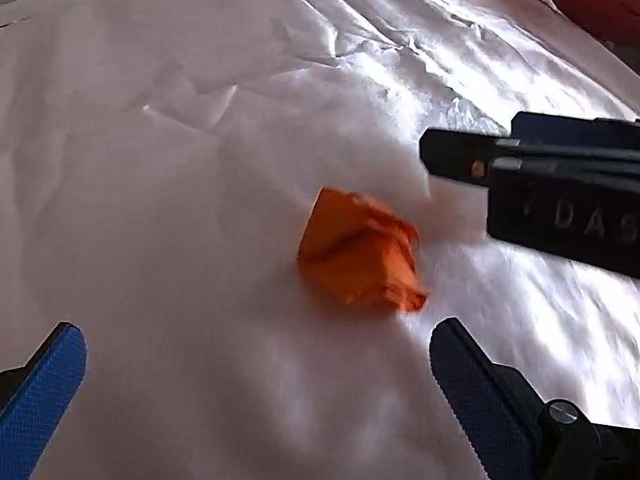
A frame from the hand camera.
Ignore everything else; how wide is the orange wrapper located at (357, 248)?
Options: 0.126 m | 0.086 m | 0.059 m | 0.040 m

0.040 m

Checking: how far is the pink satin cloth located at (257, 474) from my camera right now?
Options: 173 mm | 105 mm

105 mm

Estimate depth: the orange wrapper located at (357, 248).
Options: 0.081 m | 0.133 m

0.133 m

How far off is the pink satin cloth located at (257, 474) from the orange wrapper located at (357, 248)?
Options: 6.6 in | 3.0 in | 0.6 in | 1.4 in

3.0 in

